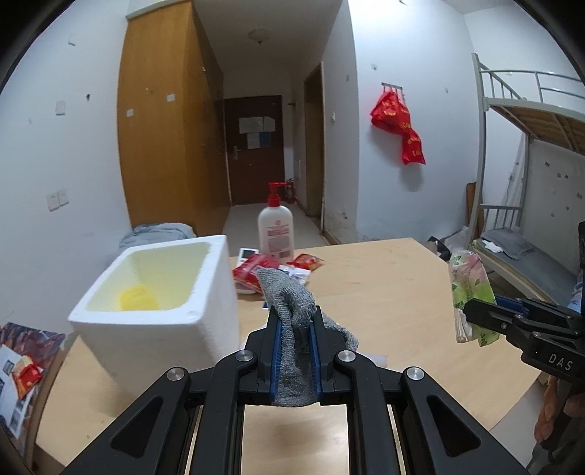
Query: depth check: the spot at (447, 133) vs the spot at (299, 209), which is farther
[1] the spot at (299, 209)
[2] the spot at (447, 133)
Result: 1
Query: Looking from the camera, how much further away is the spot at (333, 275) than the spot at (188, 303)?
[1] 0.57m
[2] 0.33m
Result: 2
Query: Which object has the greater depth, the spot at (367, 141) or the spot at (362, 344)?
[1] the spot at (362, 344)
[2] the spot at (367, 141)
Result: 2
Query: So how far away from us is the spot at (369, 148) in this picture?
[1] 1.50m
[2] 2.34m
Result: 1
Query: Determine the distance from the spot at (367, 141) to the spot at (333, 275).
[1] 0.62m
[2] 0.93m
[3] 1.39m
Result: 3
